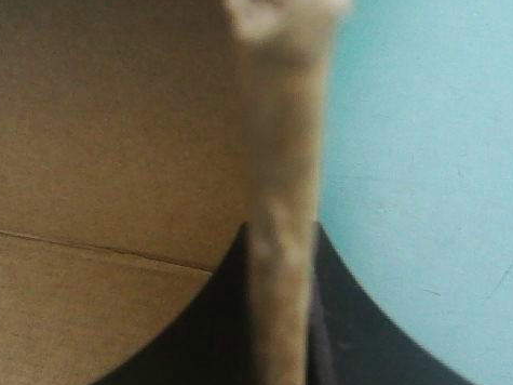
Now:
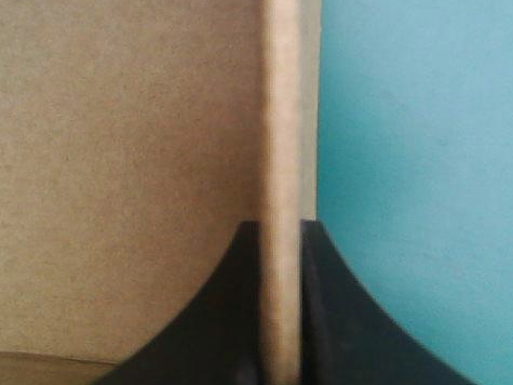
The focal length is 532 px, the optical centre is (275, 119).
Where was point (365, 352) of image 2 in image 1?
on the gripper
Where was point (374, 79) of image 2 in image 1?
[460, 76]
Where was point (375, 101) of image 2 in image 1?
[461, 91]
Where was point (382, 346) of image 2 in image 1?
on the gripper
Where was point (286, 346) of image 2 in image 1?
moved
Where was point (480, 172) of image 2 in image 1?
out of view
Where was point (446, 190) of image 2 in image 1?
out of view
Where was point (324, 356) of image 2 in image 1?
on the gripper
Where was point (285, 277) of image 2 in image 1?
moved
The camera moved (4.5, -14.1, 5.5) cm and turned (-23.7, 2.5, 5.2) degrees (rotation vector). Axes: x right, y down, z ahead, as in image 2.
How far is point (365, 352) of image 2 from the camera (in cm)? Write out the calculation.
Same point in image 1: it moves with the camera, so can't triangulate
Depth ≈ 7.1 cm
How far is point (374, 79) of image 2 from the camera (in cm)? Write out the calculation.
Same point in image 1: (460, 76)
Lens distortion: small
With the camera's turn undone = (460, 76) rotated by (23.7, -2.5, -5.2) degrees = (442, -184)
Parallax in y = -184 − 79 = -263 px
Pixels from centre = -184 − 119 = -303 px
Depth = (focal length × move down − pixels from centre × move ahead) ÷ parallax = (532 × (-14.1) − (-303) × 5.5) ÷ (-263) = (-7501.2 − (-1666.5)) ÷ (-263) = -5834.7 ÷ (-263) = 22.2 cm
